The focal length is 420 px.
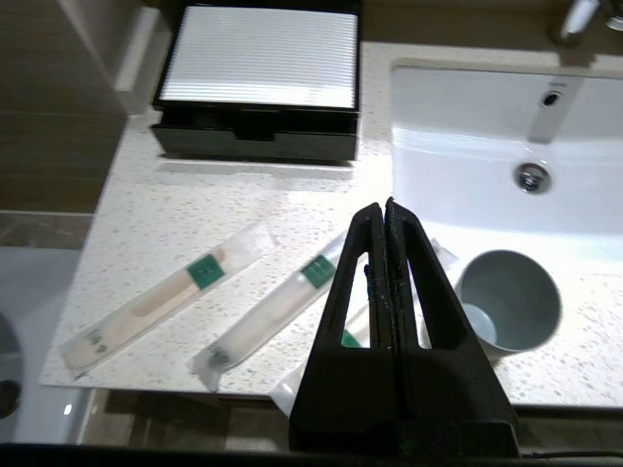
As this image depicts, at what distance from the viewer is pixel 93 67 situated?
46.3 centimetres

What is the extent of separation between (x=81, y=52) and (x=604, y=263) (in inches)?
26.68

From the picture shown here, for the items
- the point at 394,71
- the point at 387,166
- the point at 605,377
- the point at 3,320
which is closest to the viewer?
the point at 605,377

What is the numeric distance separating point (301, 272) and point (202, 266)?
0.101 m

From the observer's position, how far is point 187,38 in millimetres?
482

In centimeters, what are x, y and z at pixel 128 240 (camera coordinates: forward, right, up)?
(45.0, -18.8, -0.7)

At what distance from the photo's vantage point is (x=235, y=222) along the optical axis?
453 mm

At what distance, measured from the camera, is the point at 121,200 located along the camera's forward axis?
47.1 centimetres

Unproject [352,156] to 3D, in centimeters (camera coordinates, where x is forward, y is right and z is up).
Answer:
(46.7, 4.5, 8.6)

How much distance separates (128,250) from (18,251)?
0.394m

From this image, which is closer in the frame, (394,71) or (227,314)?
(227,314)

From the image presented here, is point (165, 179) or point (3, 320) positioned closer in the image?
point (165, 179)

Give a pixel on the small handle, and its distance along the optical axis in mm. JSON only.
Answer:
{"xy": [256, 133], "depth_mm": 456}

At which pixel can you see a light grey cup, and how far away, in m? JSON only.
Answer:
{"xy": [509, 305], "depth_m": 0.339}

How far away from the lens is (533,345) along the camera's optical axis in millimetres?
283

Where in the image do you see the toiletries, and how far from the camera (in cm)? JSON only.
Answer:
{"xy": [158, 301], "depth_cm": 41.7}

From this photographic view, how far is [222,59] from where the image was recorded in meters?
0.467

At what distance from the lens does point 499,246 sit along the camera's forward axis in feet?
1.820

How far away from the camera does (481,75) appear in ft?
1.800

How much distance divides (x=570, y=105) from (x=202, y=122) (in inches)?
19.76

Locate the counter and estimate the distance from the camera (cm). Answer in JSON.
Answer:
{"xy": [206, 187], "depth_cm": 47.3}
